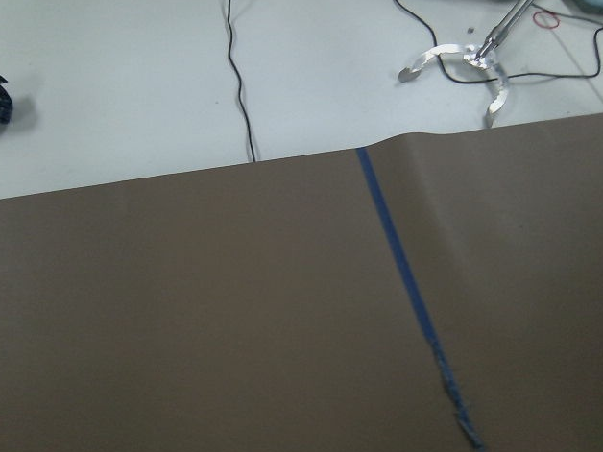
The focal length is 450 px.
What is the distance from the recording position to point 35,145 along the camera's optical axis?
55.9cm

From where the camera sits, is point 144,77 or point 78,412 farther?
point 144,77

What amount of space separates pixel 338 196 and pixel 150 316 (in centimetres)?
19.5

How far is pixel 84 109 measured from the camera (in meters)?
0.59

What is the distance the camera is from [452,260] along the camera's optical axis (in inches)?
15.40

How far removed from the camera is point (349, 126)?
59.3cm

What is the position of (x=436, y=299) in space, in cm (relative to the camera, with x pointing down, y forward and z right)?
(6.2, 37.4, 11.3)

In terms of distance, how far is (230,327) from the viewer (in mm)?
356

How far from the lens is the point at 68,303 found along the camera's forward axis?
0.36 m

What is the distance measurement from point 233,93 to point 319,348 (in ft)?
1.30

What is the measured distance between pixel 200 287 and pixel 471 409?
9.13 inches

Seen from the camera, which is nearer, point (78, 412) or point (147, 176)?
point (78, 412)

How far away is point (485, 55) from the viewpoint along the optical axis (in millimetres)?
635

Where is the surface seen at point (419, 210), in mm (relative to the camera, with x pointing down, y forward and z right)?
(-14, 414, 109)

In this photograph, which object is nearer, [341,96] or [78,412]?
[78,412]

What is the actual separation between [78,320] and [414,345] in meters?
0.27

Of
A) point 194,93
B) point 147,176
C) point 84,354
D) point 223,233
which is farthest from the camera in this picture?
point 194,93

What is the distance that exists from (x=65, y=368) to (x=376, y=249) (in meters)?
0.27

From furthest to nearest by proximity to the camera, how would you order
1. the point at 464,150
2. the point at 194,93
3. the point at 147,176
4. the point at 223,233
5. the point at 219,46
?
1. the point at 219,46
2. the point at 194,93
3. the point at 147,176
4. the point at 464,150
5. the point at 223,233

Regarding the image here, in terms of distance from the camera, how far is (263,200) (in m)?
0.41

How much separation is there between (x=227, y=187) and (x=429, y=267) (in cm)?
19.7

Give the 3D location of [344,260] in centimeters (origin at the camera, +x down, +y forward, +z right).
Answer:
(3.0, 38.8, 3.7)

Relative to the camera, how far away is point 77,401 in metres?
0.33
